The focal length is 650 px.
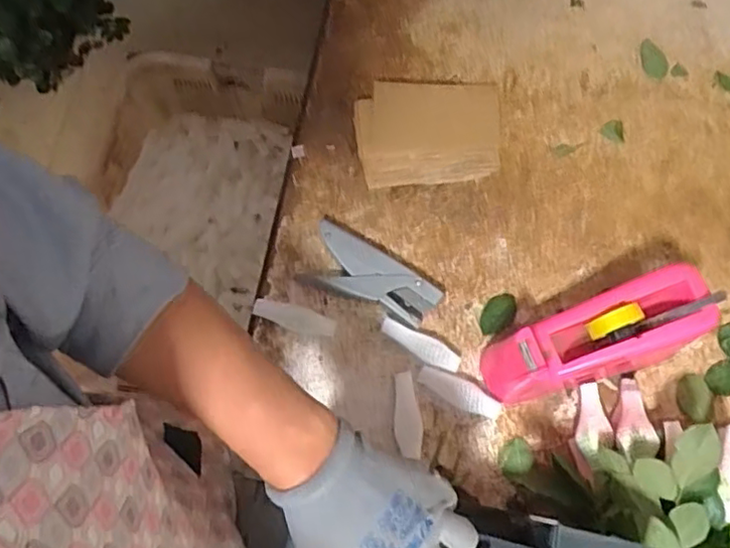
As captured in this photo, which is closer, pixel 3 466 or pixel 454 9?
pixel 3 466

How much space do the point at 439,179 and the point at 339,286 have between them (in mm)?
169

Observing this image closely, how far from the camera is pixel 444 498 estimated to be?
1.458 feet

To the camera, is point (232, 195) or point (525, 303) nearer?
point (525, 303)

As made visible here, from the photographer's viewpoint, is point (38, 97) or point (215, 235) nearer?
point (215, 235)

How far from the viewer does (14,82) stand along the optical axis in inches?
62.28

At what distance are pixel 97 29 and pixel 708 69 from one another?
150.2 cm

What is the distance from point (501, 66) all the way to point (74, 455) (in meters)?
0.64

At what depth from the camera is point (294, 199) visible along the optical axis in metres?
0.71

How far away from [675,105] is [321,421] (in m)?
0.60

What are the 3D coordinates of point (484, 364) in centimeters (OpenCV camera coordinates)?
(12.4, 9.4, 67.2)

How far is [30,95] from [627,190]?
1.53 meters

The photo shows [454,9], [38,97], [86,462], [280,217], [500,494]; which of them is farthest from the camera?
[38,97]

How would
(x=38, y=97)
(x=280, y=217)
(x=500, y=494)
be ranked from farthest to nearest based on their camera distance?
(x=38, y=97)
(x=280, y=217)
(x=500, y=494)

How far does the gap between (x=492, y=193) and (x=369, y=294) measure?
0.18 metres

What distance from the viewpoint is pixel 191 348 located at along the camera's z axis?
0.40m

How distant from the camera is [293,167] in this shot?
71.6 cm

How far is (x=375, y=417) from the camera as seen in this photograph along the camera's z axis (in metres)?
0.65

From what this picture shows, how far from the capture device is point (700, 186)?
0.73m

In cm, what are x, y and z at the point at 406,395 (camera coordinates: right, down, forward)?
(4.1, 12.0, 64.2)

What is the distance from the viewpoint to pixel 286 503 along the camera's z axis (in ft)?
1.33

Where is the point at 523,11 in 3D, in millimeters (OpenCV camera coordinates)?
(206, -343, 845)

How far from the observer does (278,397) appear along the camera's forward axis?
0.41 meters
